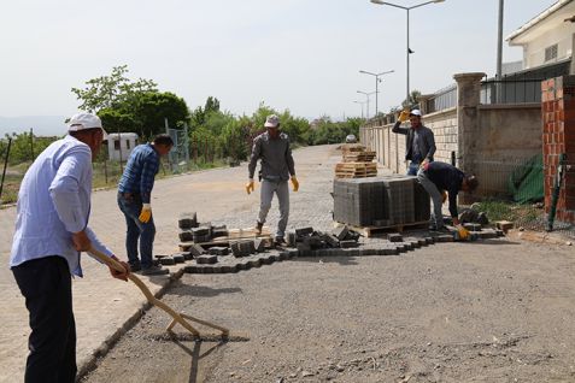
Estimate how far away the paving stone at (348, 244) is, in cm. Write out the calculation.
Edges: (339, 244), (358, 243)
Physical size ≈ 28.2 cm
Apparent size = √((358 − 339)² + (244 − 243)²) = 19 px
Focal length ≈ 580 px
Depth = focal length × physical size ÷ apparent size = 580 × 28.2 ÷ 19 = 860.8 cm
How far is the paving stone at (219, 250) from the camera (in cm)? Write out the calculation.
Edges: (207, 250), (229, 251)
Physical size ≈ 31.2 cm
Apparent size = √((229 − 207)² + (251 − 250)²) = 22 px
Depth = focal length × physical size ÷ apparent size = 580 × 31.2 ÷ 22 = 822.5 cm
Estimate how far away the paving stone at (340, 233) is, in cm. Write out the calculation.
Edges: (332, 231), (349, 231)
Physical size ≈ 24.6 cm
Apparent size = 349 − 332 = 17 px
Depth = focal length × physical size ÷ apparent size = 580 × 24.6 ÷ 17 = 839.3 cm
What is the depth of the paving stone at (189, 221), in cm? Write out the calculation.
Edges: (177, 223), (199, 223)
Physical size ≈ 33.3 cm
Apparent size = 199 − 177 = 22 px
Depth = focal length × physical size ÷ apparent size = 580 × 33.3 ÷ 22 = 877.9 cm
